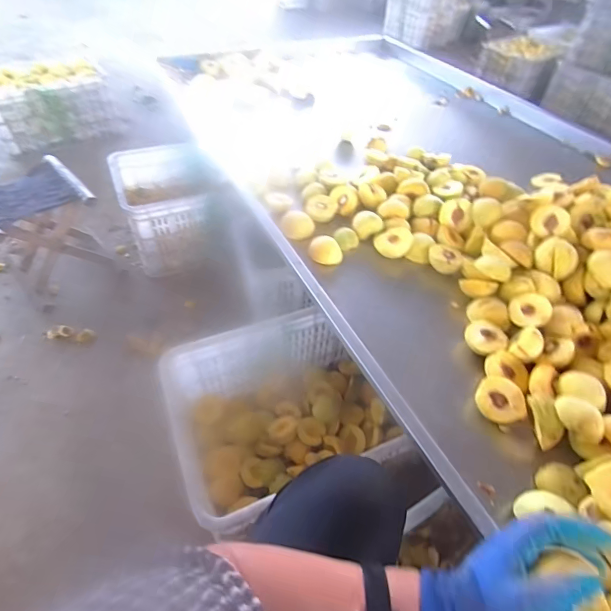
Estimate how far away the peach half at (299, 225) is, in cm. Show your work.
Opposite edges: (279, 225), (315, 225)
Physical size ≈ 8.0 cm
Size in pixels = 315 − 279 = 36 px
Focal length ≈ 390 px
Depth = focal length × physical size / size in pixels = 390 × 8.0 / 36 = 86.7 cm
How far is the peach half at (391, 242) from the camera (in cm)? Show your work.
Opposite edges: (372, 241), (413, 241)
Physical size ≈ 8.8 cm
Size in pixels = 413 − 372 = 41 px
Depth = focal length × physical size / size in pixels = 390 × 8.8 / 41 = 83.7 cm
